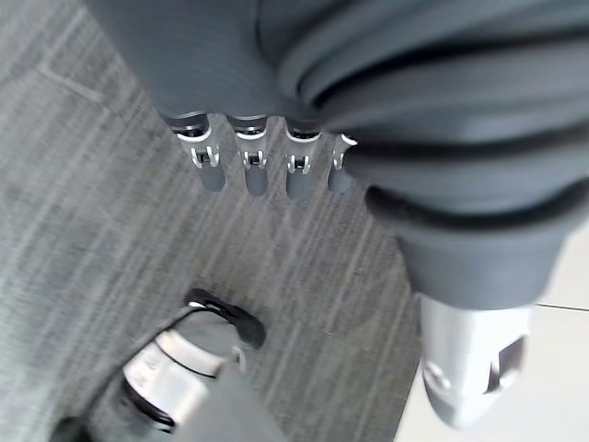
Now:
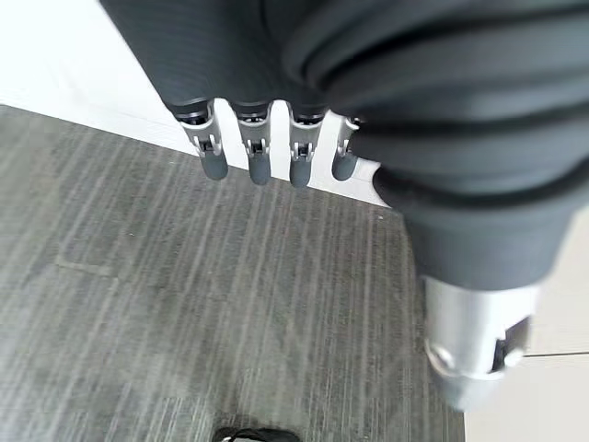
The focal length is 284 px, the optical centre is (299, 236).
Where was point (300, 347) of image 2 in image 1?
[291, 240]
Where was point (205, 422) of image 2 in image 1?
[181, 280]
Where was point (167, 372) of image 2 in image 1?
[149, 225]
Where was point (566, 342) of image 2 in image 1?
[567, 299]
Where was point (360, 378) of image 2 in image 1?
[341, 284]
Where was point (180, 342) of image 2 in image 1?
[168, 199]
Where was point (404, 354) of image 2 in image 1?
[390, 276]
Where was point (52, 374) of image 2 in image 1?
[26, 193]
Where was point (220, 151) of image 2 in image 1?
moved
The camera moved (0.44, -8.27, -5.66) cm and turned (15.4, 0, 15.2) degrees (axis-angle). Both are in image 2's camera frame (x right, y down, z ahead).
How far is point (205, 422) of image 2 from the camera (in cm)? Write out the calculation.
Match in image 1: (181, 280)
Lens distortion: small
Corrected for the turn = (181, 280) rotated by (-15.4, 0, -15.2) degrees = (197, 397)
Disparity in y = 397 - 422 = -25 px
Pixels from centre = 397 - 236 = 161 px
Depth = (focal length * move down - pixels from centre * move ahead) / disparity = (284 * (-8.27) - 161 * (-5.66)) / (-25) = (-2348.68 - (-911.26)) / (-25) = -1437.42 / (-25) = 57.5 cm
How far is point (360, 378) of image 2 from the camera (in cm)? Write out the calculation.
Match in image 1: (341, 284)
Lens distortion: small
Corrected for the turn = (341, 284) rotated by (-15.4, 0, -15.2) degrees = (367, 353)
Disparity in y = 353 - 378 = -25 px
Pixels from centre = 353 - 236 = 117 px
Depth = (focal length * move down - pixels from centre * move ahead) / disparity = (284 * (-8.27) - 117 * (-5.66)) / (-25) = (-2348.68 - (-662.22)) / (-25) = -1686.46 / (-25) = 67.5 cm
